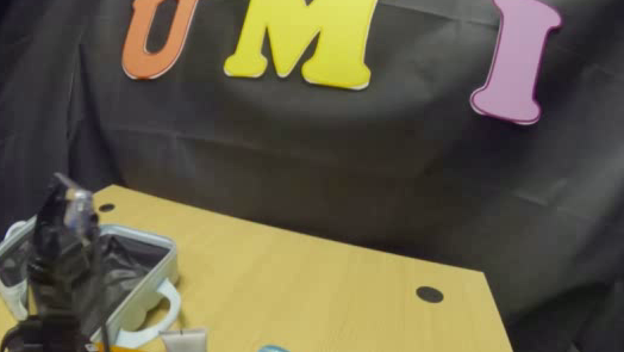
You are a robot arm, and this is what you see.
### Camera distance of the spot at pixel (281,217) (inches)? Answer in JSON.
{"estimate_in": 34.8}

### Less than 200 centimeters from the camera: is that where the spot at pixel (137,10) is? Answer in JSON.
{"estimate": true}

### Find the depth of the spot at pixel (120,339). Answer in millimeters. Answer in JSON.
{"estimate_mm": 398}

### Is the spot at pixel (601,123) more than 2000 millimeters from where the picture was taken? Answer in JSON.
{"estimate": false}

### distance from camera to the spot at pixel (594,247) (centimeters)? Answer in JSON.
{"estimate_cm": 70.3}

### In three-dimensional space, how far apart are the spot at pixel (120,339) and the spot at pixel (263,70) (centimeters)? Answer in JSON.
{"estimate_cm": 65.2}

